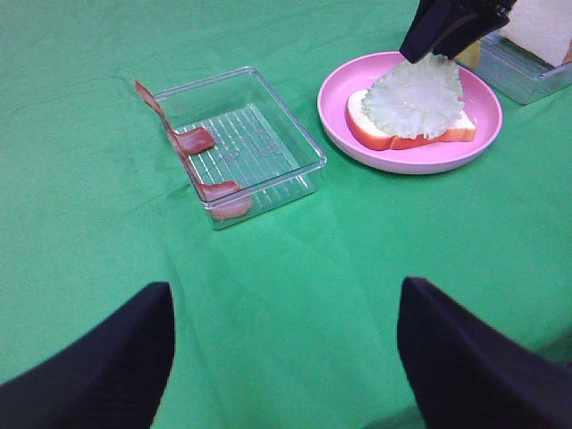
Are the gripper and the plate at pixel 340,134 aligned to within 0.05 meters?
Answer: No.
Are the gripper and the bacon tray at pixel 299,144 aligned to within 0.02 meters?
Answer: No.
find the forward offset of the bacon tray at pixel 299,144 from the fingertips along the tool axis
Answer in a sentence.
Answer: Moving straight along its axis, the tool tip reaches the level of the bacon tray at pixel 299,144 after 0.37 meters.
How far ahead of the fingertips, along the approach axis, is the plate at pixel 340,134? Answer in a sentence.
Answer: The axial distance from the jaws to the plate at pixel 340,134 is 0.41 meters.
